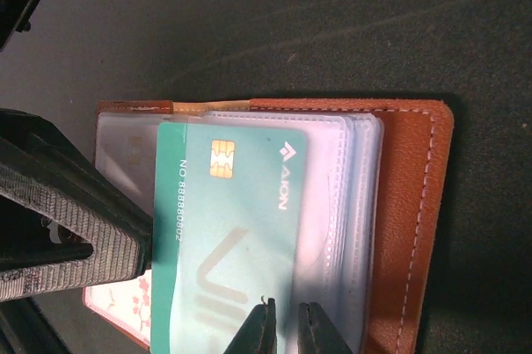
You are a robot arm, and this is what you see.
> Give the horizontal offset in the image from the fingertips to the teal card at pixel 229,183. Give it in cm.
To line the gripper up with the teal card at pixel 229,183, it needs to move 1.8 cm to the left.
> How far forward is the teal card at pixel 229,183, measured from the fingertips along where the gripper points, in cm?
The forward offset of the teal card at pixel 229,183 from the gripper's fingertips along the gripper's pointing direction is 2.4 cm.
